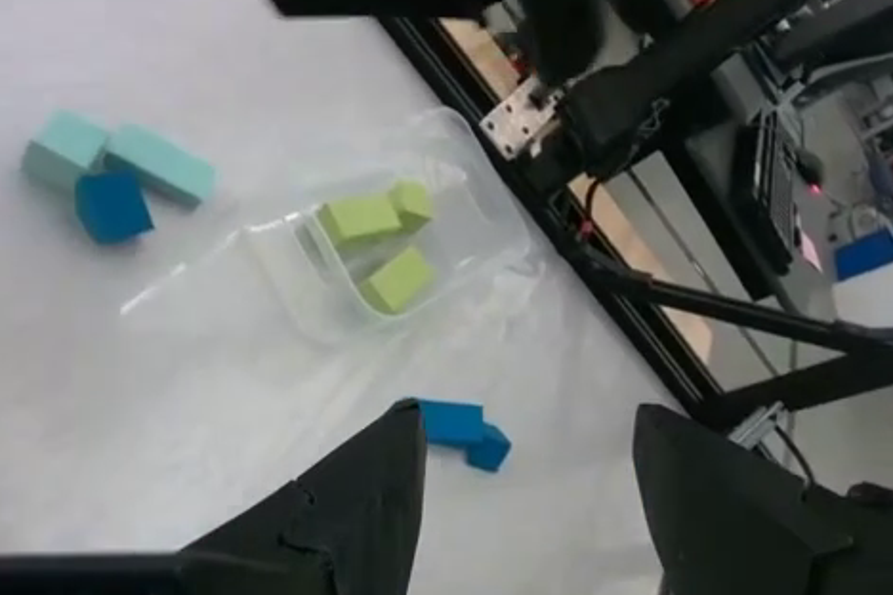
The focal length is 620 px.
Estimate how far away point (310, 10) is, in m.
0.229
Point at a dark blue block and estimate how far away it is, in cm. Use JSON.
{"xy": [113, 210], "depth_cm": 35.0}
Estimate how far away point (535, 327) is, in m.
0.604
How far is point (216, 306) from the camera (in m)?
0.394
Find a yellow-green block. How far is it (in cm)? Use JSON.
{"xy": [392, 287], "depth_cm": 45.2}
